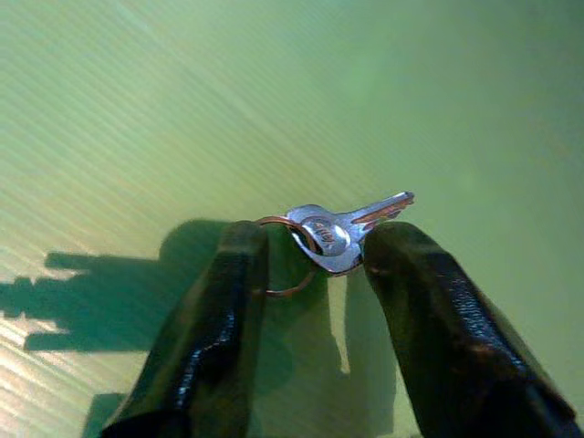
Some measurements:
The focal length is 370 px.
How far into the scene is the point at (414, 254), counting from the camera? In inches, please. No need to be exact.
3 in
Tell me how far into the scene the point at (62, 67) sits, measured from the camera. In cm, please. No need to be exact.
10 cm
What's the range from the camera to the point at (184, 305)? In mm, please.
73 mm
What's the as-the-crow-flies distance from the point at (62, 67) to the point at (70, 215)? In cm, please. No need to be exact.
4 cm
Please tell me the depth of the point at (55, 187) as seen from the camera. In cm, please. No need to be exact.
9 cm
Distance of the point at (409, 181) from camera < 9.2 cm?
No
